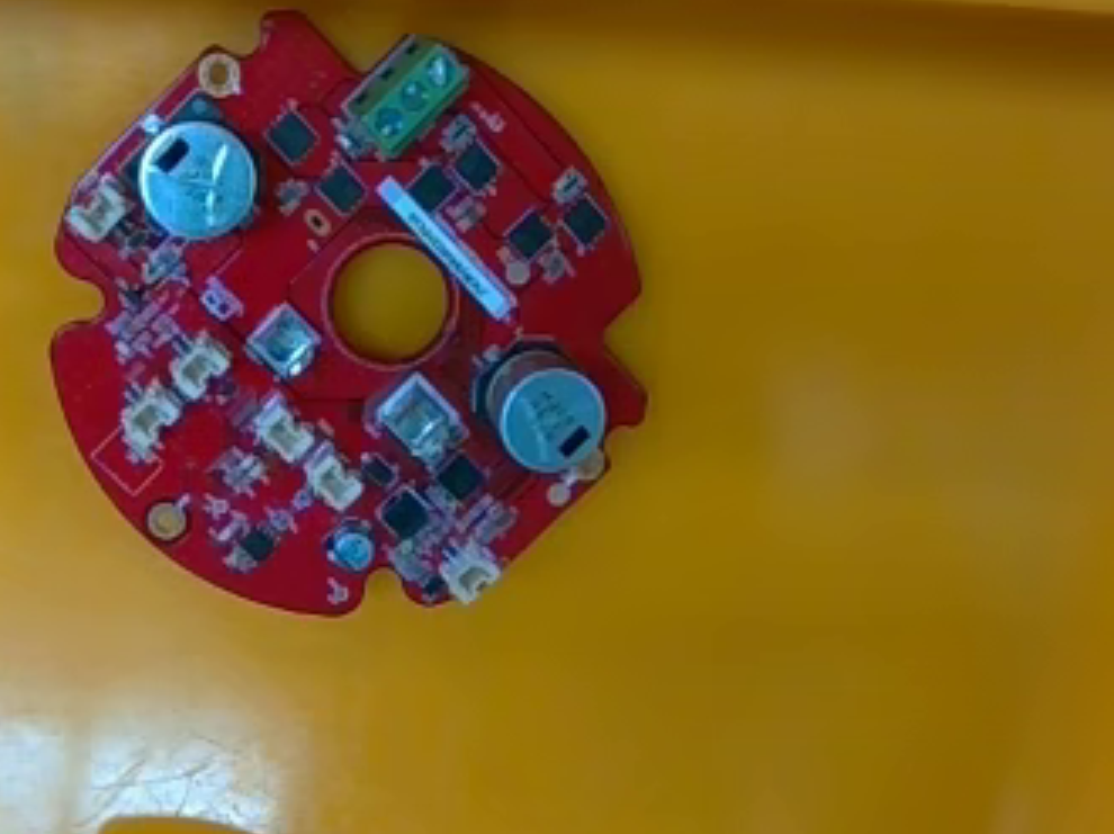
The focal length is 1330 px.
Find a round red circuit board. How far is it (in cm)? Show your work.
Location: (231, 406)
Edge pixels: (139, 117), (547, 525)
Size in the image = sqrt((547 - 139)^2 + (525 - 117)^2) = 577 px
True size: about 9.2 cm
Distance = focal length * true size / size in the image = 1330 * 9.2 / 577 = 21.2 cm
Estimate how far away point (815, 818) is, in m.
0.261
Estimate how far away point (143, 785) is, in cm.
25.7
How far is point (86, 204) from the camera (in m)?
0.197
